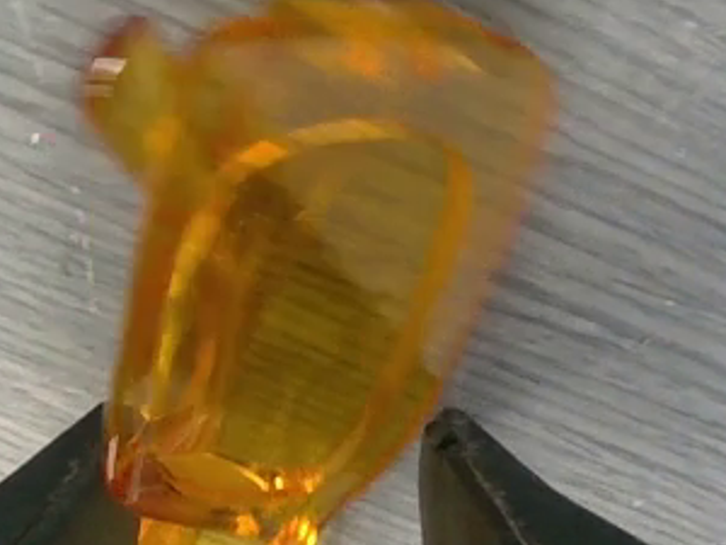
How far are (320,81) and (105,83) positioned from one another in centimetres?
3.1

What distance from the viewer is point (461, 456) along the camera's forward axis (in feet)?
0.395

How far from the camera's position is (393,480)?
15.9cm

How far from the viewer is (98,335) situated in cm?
14.8

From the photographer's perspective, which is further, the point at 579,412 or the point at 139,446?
the point at 579,412

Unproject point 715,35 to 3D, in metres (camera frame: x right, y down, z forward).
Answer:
(0.040, -0.027, 0.122)

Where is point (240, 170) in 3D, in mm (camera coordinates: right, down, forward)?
(-14, -11, 116)

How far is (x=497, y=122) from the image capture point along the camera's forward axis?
0.126m

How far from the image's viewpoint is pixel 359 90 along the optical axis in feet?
0.382

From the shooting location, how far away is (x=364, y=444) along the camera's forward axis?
0.139 metres

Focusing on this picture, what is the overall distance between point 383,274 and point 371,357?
0.038ft

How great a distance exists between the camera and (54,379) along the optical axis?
153 mm

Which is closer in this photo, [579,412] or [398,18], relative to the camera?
[398,18]

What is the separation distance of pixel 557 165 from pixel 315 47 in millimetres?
35

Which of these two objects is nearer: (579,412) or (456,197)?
(456,197)

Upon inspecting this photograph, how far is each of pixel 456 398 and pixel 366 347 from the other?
2.3cm

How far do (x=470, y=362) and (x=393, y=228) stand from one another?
1.17 inches

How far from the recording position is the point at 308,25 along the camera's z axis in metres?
0.119

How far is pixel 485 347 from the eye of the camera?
0.146 meters

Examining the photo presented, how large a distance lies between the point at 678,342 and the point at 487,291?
0.089 feet

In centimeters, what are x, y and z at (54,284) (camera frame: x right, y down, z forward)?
(-4.3, 0.2, 14.4)
